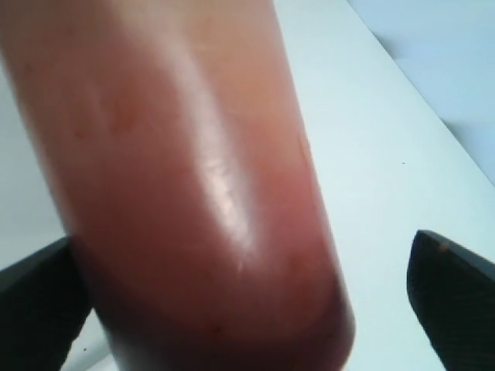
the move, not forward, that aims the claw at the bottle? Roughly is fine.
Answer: Left by 2 cm; up by 6 cm.
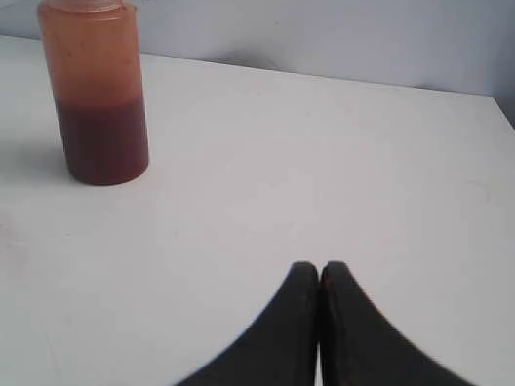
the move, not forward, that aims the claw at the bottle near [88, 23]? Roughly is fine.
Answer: Left by 16 cm; up by 6 cm.
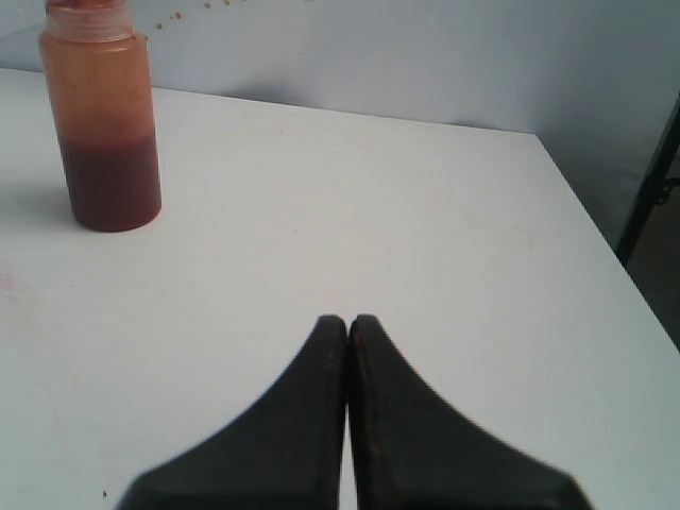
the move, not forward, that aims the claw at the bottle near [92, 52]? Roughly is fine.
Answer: Left by 16 cm; up by 6 cm.
